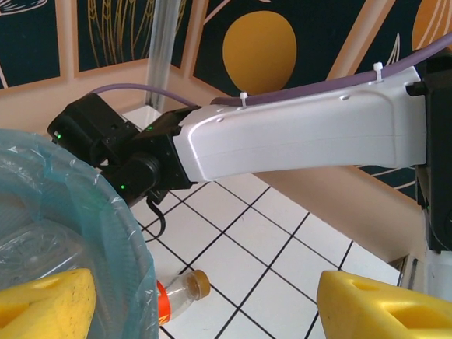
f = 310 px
sideways offset the orange label at column 164, row 303 vs gripper
In millimetres, please. Tell me briefly.
My estimate is 49 mm left.
Distance the end effector must still advance to draw level with the light-blue bag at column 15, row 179? In millimetres, please. Tell me briefly.
Around 127 mm forward.
Which way, and how far, should the hand shift sideways to be centered on the light-blue bag? In millimetres, please. Tell me briefly.
It's 137 mm left.
